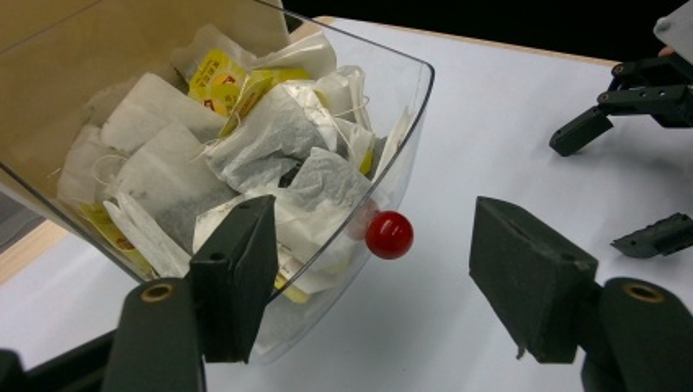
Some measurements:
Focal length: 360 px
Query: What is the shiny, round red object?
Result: A red knob
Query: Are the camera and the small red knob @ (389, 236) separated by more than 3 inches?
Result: Yes
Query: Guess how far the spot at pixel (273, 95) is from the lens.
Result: ~5.9 inches
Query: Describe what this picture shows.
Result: A robot's dark gripper jaws are near a clear container full of tea bags on a white surface, with parts of another dark gripper at the right.
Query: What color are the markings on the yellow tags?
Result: Red
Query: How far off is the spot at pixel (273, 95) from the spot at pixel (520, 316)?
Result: ~4.7 inches
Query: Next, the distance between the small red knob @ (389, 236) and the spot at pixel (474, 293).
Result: ~5.4 inches
